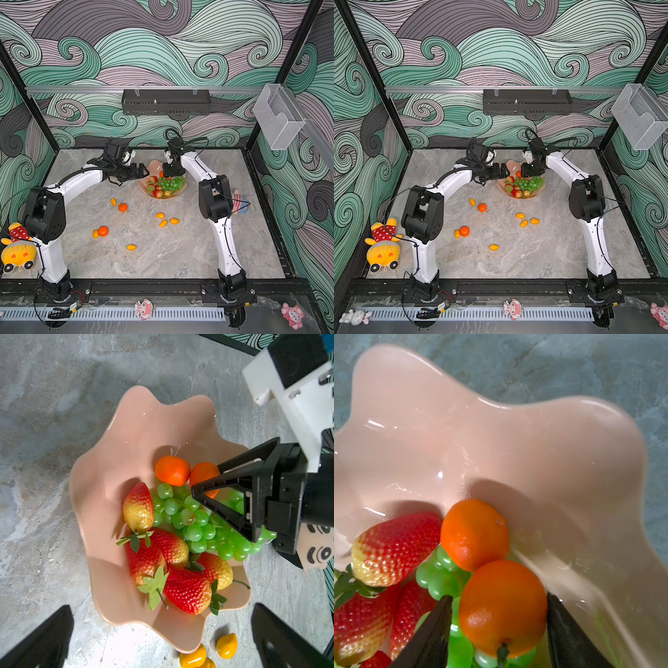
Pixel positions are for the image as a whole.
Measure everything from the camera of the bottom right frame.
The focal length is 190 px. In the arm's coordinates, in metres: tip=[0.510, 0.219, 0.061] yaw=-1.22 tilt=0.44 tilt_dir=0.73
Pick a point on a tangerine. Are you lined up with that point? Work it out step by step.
Tangerine: at (501, 623)
Going straight down, the gripper lands at: (496, 606)
Offset right in the image: about 0.005 m
Offset up in the image: about 0.004 m
Image right, in the arm's axes = (cos(yaw), sin(yaw)) = (cos(-1.22), sin(-1.22)) = (0.344, -0.939)
Image up, in the arm's axes = (-sin(yaw), cos(yaw)) = (0.939, 0.344)
Move = offset right * image right + offset up * image up = 0.005 * (0.344, -0.939) + 0.004 * (0.939, 0.344) = (0.005, -0.003) m
New position = tip + move = (0.510, 0.219) + (0.005, -0.003) = (0.515, 0.216) m
Length of the move = sqrt(0.005^2 + (-0.003)^2) = 0.006 m
Lined up (within 0.02 m)? 0.006 < 0.02, so yes
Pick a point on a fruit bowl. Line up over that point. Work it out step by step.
Fruit bowl: at (426, 420)
Going straight down, the gripper lands at: (496, 606)
Offset right in the image: about -0.037 m
Offset up in the image: about 0.088 m
Image right, in the arm's axes = (cos(yaw), sin(yaw)) = (cos(-1.22), sin(-1.22)) = (0.344, -0.939)
Image up, in the arm's axes = (-sin(yaw), cos(yaw)) = (0.939, 0.344)
Move = offset right * image right + offset up * image up = -0.037 * (0.344, -0.939) + 0.088 * (0.939, 0.344) = (0.070, 0.065) m
New position = tip + move = (0.510, 0.219) + (0.070, 0.065) = (0.580, 0.284) m
Length of the move = sqrt(0.070^2 + 0.065^2) = 0.096 m
Lined up before the move (within 0.02 m)? 0.096 >= 0.02, so no
